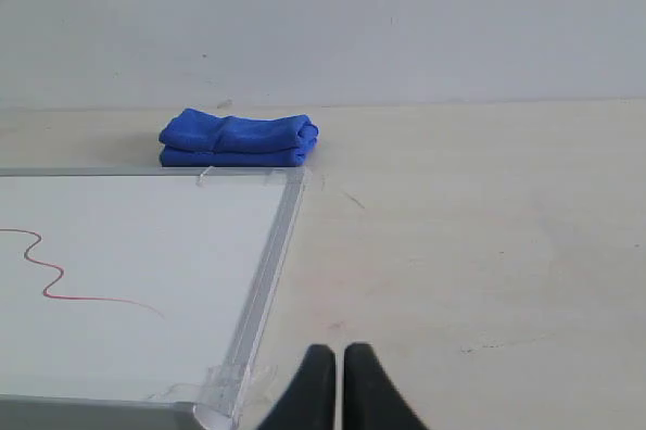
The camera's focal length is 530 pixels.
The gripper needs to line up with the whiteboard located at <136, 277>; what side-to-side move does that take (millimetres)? 161 mm left
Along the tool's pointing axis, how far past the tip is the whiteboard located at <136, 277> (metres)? 0.285 m
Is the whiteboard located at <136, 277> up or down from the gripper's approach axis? down
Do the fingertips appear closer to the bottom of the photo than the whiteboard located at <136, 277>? yes
